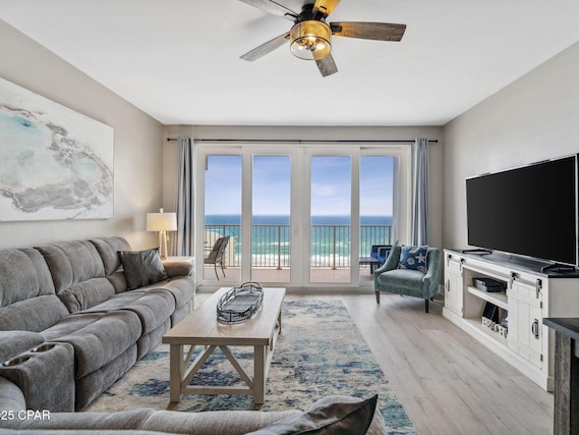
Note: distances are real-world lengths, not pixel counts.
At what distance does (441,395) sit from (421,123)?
3.92m

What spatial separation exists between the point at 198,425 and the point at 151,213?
13.8ft

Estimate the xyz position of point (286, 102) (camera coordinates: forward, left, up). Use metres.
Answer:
(4.16, 0.03, 1.43)

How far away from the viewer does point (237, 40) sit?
274 cm

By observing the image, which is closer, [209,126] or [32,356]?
[32,356]

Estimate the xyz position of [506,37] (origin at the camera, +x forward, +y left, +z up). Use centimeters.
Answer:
(254, -168, 140)

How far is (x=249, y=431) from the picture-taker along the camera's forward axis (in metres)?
0.91

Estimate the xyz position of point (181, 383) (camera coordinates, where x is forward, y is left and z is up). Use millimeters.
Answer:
(2239, 707, -1092)

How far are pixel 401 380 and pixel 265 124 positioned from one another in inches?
157

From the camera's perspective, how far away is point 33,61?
284 cm

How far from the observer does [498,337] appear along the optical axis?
3081 millimetres

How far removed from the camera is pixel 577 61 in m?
2.56

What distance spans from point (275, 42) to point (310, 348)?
254 centimetres

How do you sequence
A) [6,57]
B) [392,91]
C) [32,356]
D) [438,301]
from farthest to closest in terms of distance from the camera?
[438,301]
[392,91]
[6,57]
[32,356]

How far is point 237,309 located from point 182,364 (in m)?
0.54

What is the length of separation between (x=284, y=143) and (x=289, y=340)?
122 inches

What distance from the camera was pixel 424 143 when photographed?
5.04 metres

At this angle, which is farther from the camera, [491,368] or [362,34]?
[491,368]

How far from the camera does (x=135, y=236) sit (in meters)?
4.61

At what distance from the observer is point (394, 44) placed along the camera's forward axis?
8.89ft

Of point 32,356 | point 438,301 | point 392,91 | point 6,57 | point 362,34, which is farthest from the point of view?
point 438,301

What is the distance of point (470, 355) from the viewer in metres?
2.98
